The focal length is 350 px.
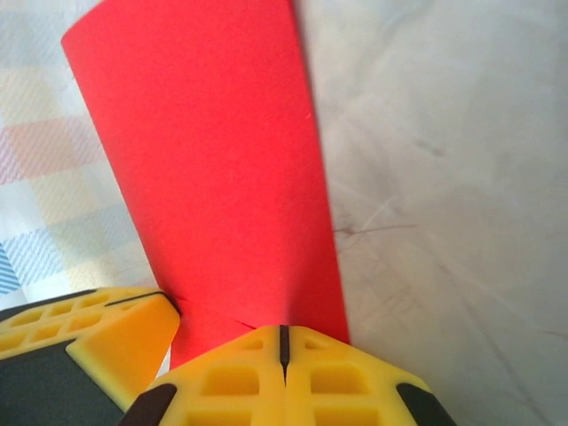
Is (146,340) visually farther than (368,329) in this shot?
Yes

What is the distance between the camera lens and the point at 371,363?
2.69 inches

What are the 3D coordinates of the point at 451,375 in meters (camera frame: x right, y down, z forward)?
(0.033, 0.031, 0.066)

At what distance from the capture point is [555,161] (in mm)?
44

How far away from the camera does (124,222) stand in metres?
0.153

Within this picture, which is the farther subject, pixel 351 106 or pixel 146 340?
pixel 146 340

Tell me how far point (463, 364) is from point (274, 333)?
0.040 meters

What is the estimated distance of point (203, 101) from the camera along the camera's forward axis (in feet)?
0.282

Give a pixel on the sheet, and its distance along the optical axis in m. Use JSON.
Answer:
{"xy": [213, 160], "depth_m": 0.091}

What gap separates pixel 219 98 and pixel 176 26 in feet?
0.069

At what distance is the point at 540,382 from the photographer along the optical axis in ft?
0.180

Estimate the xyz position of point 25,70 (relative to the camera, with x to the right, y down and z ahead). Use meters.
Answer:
(-0.128, -0.072, 0.173)

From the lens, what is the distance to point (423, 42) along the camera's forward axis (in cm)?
5.0

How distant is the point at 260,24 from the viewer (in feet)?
0.218

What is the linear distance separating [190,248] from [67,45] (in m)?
0.088

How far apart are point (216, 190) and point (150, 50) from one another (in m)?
0.042

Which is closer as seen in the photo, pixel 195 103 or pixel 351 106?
pixel 351 106

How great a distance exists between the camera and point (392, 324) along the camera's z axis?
0.233ft
